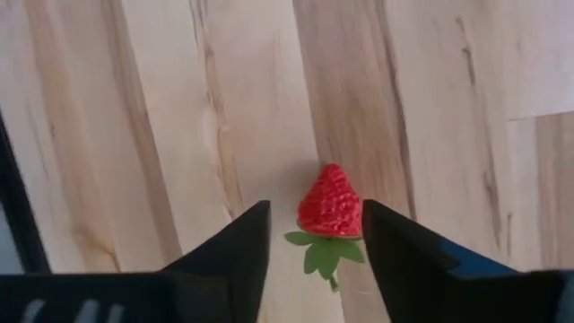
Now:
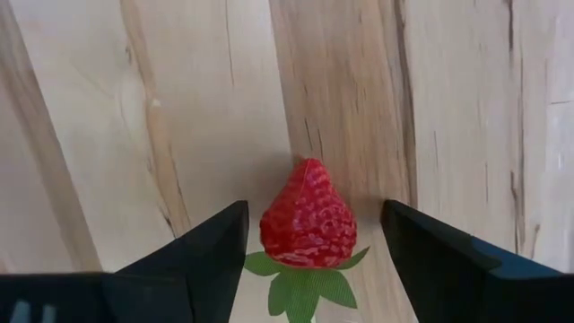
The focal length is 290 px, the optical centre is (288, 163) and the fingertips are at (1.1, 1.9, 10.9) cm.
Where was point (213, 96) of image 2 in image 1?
[264, 122]
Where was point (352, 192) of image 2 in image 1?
[363, 185]
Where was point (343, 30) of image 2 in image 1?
[353, 76]
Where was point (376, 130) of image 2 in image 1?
[379, 143]
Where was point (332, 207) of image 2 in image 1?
[347, 195]
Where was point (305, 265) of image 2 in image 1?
[329, 232]
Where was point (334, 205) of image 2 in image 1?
[349, 193]
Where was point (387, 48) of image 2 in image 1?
[384, 86]
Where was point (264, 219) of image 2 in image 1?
[301, 204]
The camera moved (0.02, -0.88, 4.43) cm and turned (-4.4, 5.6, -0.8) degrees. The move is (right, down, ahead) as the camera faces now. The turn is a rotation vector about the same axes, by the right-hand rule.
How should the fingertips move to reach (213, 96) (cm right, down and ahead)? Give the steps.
In image 1: (264, 122)
Lens distortion: small
Corrected for the turn = (264, 122) rotated by (4.4, -5.6, 0.8) degrees = (235, 98)
Parallax in x = 235 - 213 = 22 px
Pixels from centre = 235 - 288 = -53 px
Depth = (focal length * move right - pixels from centre * move ahead) / parallax = (290 * 0.02 - (-53) * 4.43) / 22 = (5.8 - (-234.79)) / 22 = 240.59 / 22 = 10.9 cm
Right of the camera = (x - centre x) * depth / focal length = (213 - 288) * 10.9 / 290 = -2.8 cm
Down from the camera = (y - centre y) * depth / focal length = (96 - 163) * 10.9 / 290 = -2.5 cm
Offset = (right, down, depth) - fingertips = (-2.8, -2.5, 10.9) - (1.1, 1.9, 10.9) = (-3.9, -4.4, 0.0) cm
Is that point where the fingertips would close? no
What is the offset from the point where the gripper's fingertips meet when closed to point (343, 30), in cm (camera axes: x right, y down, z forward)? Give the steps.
In image 1: (353, 76)
Lens distortion: small
Corrected for the turn = (353, 76) rotated by (4.4, -5.6, 0.8) degrees = (326, 54)
Parallax in y = 54 - 30 = 24 px
Pixels from centre = 54 - 163 = -109 px
Depth = (focal length * move down - pixels from centre * move ahead) / parallax = (290 * (-0.88) - (-109) * 4.43) / 24 = (-255.2 - (-482.87)) / 24 = 227.67 / 24 = 9.5 cm
Right of the camera = (x - centre x) * depth / focal length = (343 - 288) * 9.5 / 290 = 1.8 cm
Down from the camera = (y - centre y) * depth / focal length = (30 - 163) * 9.5 / 290 = -4.4 cm
Offset = (right, down, depth) - fingertips = (1.8, -4.4, 9.5) - (1.1, 1.9, 10.9) = (0.7, -6.3, -1.4) cm
Is that point where the fingertips would close? no
